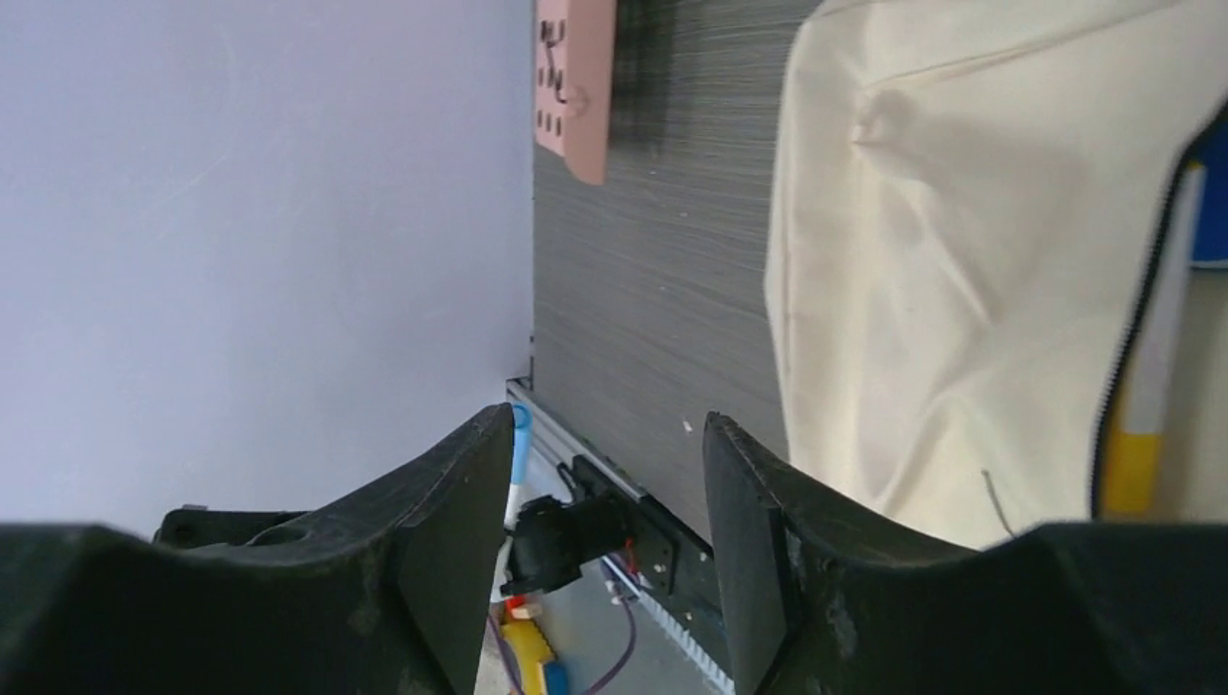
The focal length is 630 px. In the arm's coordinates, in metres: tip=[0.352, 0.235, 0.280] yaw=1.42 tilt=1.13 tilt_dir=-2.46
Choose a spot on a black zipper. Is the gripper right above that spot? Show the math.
Black zipper: at (1111, 394)
Going straight down, the gripper lands at: (969, 345)
Error right in the picture ≈ 0.051 m
Error up in the picture ≈ -0.003 m
Picture right, in the arm's axes = (cos(yaw), sin(yaw)) = (cos(1.42), sin(1.42)) = (0.150, 0.989)
Picture up, in the arm's axes = (-sin(yaw), cos(yaw)) = (-0.989, 0.150)
Move = error right · picture right + error up · picture up = 0.051 · (0.150, 0.989) + (-0.003) · (-0.989, 0.150) = (0.011, 0.050) m
Target = tip + move = (0.352, 0.235) + (0.011, 0.050) = (0.363, 0.285) m
Distance to move = √(0.011² + 0.050²) = 0.051 m
Lined up (within 0.02 m)? 0.051 ≥ 0.02, so no
